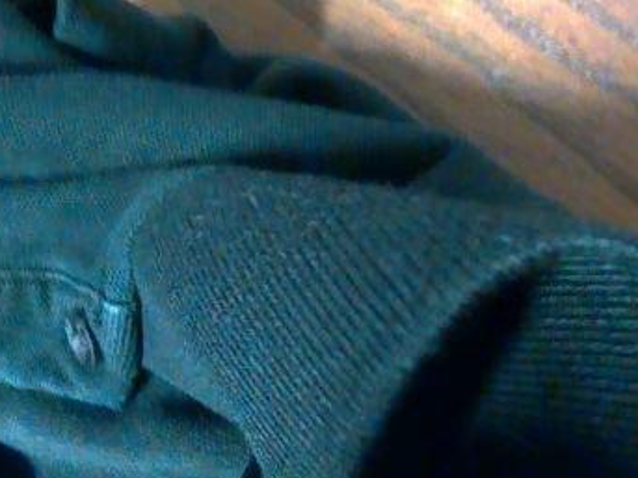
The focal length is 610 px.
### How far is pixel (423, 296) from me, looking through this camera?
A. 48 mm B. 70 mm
B

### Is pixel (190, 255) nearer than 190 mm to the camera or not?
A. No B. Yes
B

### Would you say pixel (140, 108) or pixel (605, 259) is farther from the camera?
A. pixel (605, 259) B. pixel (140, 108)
B

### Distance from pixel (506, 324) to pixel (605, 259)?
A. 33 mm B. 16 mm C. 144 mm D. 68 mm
B

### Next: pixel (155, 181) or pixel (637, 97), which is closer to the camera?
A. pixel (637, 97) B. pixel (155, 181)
B

